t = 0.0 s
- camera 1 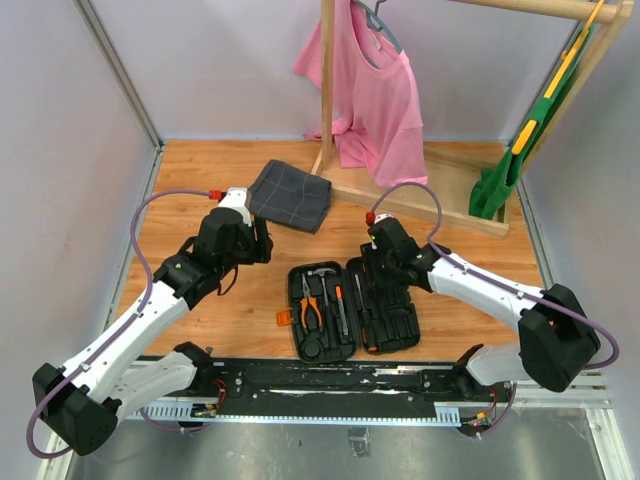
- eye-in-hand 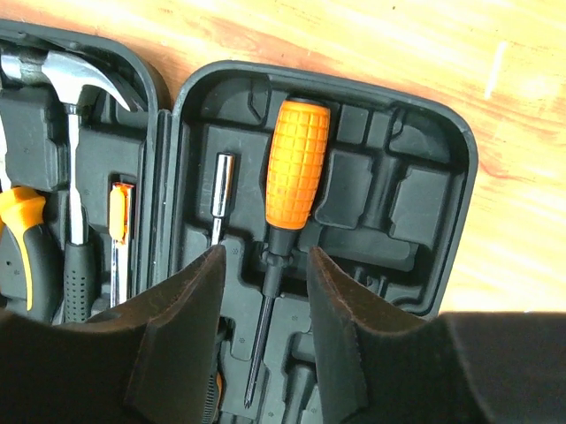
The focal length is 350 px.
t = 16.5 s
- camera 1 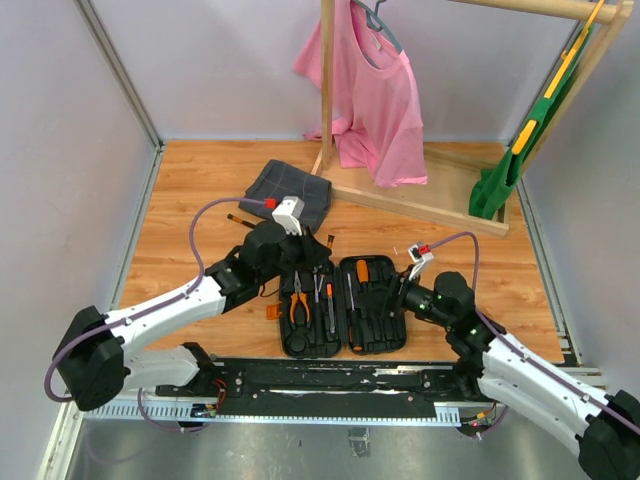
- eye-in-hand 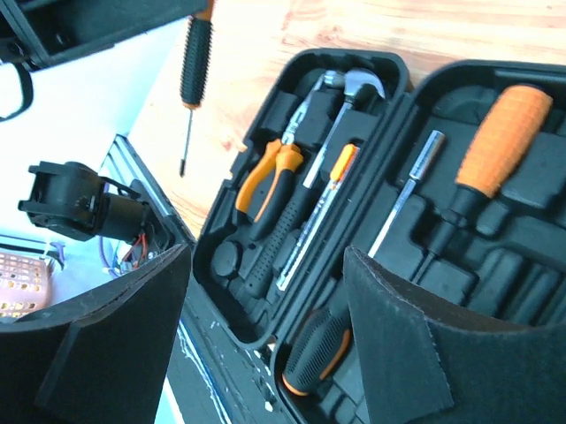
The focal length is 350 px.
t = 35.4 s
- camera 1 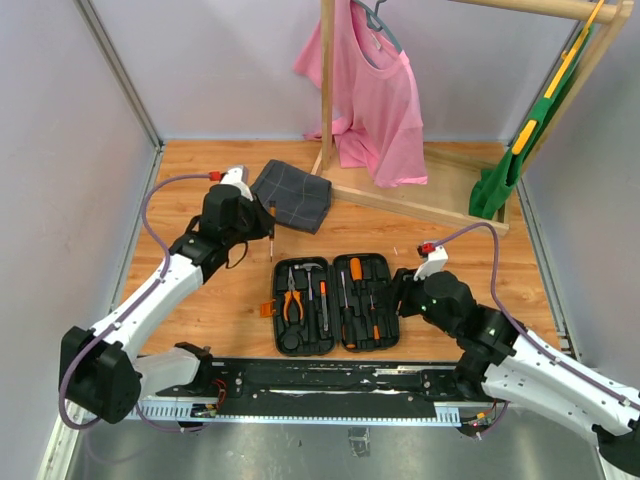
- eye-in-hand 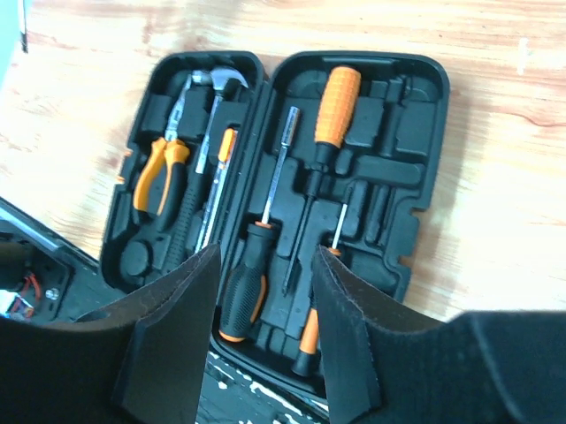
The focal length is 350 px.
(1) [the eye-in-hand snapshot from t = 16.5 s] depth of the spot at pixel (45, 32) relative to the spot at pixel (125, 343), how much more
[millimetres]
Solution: The spot at pixel (45, 32) sits deeper in the scene than the spot at pixel (125, 343), by 69 mm.
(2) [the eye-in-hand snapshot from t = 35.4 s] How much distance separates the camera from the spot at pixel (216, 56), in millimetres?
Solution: The z-distance from the camera to the spot at pixel (216, 56) is 323 mm.
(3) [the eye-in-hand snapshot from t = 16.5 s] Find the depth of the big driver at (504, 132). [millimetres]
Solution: The range from the camera to the big driver at (504, 132) is 184 mm.
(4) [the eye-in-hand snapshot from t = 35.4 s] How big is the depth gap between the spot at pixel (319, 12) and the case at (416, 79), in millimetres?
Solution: The range offset of the spot at pixel (319, 12) beyond the case at (416, 79) is 68 mm.
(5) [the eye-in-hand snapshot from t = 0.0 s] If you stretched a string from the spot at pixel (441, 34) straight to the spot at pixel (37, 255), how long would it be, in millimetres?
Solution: The distance of the spot at pixel (441, 34) from the spot at pixel (37, 255) is about 258 mm.
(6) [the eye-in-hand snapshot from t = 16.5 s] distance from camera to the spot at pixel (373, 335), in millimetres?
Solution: The estimated depth of the spot at pixel (373, 335) from the camera is 101 mm.
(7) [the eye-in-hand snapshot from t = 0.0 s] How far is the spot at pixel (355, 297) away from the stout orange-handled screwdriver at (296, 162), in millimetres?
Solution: A string stretched from the spot at pixel (355, 297) to the stout orange-handled screwdriver at (296, 162) would measure 88 mm.
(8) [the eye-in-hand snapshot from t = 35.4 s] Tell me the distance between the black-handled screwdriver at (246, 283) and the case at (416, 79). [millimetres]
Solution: The estimated distance from the case at (416, 79) to the black-handled screwdriver at (246, 283) is 199 mm.
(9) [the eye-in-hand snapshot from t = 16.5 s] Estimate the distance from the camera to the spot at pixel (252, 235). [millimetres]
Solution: The distance between the camera and the spot at pixel (252, 235) comes out to 308 mm.
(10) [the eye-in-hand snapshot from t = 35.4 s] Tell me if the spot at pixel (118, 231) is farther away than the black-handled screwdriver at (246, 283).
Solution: yes
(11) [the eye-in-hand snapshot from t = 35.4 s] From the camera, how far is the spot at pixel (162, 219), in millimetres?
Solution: The camera sees the spot at pixel (162, 219) at a depth of 331 mm.
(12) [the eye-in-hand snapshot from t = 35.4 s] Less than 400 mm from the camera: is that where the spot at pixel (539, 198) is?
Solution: yes
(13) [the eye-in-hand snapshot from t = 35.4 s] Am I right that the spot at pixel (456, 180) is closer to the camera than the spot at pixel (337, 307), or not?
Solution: no
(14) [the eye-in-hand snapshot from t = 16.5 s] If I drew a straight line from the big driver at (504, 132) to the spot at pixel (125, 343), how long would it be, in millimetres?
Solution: Going straight from the big driver at (504, 132) to the spot at pixel (125, 343) covers 203 mm.
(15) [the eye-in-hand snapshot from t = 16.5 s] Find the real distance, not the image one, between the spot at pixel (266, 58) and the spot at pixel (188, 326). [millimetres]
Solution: Measured in 3D, the distance from the spot at pixel (266, 58) to the spot at pixel (188, 326) is 328 mm.
